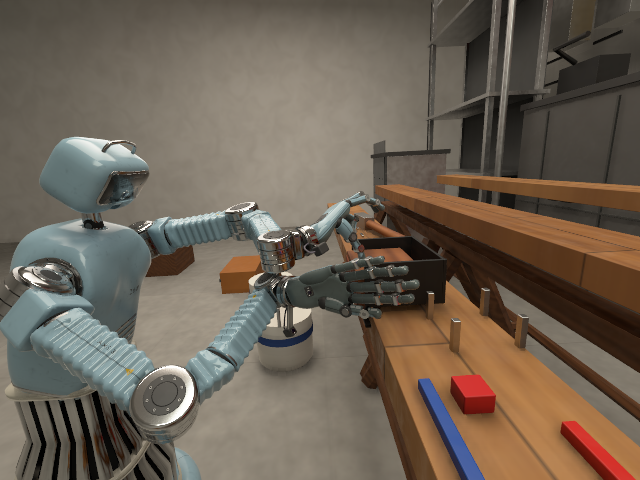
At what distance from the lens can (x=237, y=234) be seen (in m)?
0.822

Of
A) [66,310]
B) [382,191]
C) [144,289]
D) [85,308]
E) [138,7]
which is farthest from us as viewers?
[138,7]

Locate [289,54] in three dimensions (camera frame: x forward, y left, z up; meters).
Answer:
(5.453, 0.546, 3.321)

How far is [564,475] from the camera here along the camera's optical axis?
0.291 m

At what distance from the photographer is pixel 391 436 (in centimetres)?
135.7

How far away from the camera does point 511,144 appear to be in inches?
125.25

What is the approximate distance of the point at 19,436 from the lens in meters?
1.464

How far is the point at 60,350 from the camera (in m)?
0.466

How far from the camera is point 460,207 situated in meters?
1.190

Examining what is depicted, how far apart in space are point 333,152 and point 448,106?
7.587 feet

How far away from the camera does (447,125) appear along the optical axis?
19.057 ft

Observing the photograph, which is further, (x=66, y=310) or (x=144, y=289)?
(x=144, y=289)

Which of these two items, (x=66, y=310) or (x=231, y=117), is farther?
(x=231, y=117)

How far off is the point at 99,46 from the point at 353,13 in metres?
4.493

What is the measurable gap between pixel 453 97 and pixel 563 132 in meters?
3.998

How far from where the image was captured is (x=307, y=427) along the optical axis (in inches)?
56.20

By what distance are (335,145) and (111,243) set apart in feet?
18.151

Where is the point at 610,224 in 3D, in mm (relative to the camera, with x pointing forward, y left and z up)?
(1917, -1828, 98)

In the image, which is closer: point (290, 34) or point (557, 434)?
point (557, 434)

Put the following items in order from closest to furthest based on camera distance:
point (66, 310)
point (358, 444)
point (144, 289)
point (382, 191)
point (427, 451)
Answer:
point (427, 451) → point (66, 310) → point (358, 444) → point (382, 191) → point (144, 289)

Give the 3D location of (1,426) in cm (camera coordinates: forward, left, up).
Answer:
(153.0, 159.9, -93.7)

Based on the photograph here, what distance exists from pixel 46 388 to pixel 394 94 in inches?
242.59

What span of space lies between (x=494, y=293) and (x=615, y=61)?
6.642 ft
